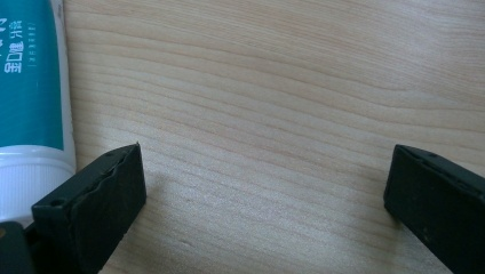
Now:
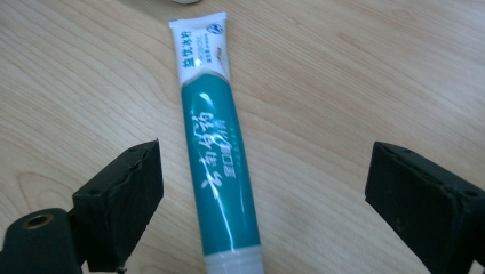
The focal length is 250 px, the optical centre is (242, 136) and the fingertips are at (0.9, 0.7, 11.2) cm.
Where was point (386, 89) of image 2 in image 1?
out of view
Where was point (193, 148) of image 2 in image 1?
out of view
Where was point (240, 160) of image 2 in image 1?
[39, 57]
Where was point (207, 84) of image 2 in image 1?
out of view
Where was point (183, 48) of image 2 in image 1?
out of view
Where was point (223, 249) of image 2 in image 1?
out of view
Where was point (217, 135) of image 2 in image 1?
[9, 36]
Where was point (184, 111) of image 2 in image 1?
out of view
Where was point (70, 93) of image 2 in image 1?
out of view
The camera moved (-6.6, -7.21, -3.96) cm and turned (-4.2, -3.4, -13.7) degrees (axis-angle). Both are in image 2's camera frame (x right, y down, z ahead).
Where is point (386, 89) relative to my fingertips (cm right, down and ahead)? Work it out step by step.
Match in image 1: out of view, so can't triangulate
Depth ≈ 19.1 cm
Right of the camera = (x − centre x) × depth ÷ focal length = (386 − 242) × 19.1 ÷ 250 = 11.0 cm
Down from the camera = (y − centre y) × depth ÷ focal length = (89 − 136) × 19.1 ÷ 250 = -3.6 cm
Offset = (right, down, depth) − fingertips = (11.0, -3.6, 19.1) − (0.9, 0.7, 11.2) = (10.1, -4.3, 7.9) cm
Is that point where the fingertips would close? no
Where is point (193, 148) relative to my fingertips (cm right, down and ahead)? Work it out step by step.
Match in image 1: out of view, so can't triangulate
Depth ≈ 14.5 cm
Right of the camera = (x − centre x) × depth ÷ focal length = (193 − 242) × 14.5 ÷ 250 = -2.8 cm
Down from the camera = (y − centre y) × depth ÷ focal length = (148 − 136) × 14.5 ÷ 250 = 0.7 cm
Offset = (right, down, depth) − fingertips = (-2.8, 0.7, 14.5) − (0.9, 0.7, 11.2) = (-3.7, 0.0, 3.3) cm
Is that point where the fingertips would close? no
